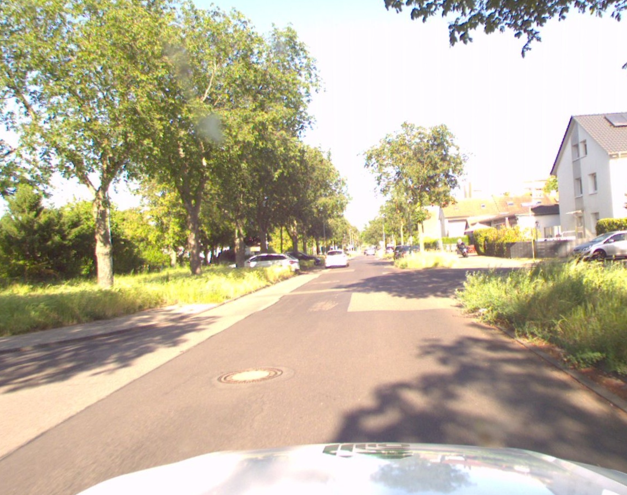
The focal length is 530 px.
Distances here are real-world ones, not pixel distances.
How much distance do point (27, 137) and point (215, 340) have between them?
6.13 m

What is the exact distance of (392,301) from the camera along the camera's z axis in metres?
14.3

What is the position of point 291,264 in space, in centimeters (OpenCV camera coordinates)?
(-125, 105, 3486)

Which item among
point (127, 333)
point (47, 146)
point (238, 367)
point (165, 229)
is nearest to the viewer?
point (238, 367)

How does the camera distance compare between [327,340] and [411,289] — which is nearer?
[327,340]

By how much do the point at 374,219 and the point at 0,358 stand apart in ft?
221

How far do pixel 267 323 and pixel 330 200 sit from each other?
45.1 meters

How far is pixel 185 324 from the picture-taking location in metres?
12.6

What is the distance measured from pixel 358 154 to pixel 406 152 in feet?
11.0

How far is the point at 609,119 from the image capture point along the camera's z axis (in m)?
36.9

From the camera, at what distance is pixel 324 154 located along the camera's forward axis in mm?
43010

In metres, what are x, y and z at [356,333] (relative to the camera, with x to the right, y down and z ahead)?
(0.79, 1.47, 9.24)

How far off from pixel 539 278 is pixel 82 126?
420 inches

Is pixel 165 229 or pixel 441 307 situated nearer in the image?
pixel 441 307

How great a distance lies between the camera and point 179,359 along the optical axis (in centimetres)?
812

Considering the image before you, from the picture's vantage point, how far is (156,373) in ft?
23.7

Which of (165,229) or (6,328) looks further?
(165,229)

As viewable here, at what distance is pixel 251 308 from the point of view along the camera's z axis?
1505cm

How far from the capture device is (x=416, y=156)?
119 ft

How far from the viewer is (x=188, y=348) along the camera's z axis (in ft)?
29.4

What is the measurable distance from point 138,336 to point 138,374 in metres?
4.23

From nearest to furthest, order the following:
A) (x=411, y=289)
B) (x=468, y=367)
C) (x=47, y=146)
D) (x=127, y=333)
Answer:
(x=468, y=367) → (x=127, y=333) → (x=47, y=146) → (x=411, y=289)

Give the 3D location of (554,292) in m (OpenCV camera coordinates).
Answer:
(4.05, 0.74, 8.59)
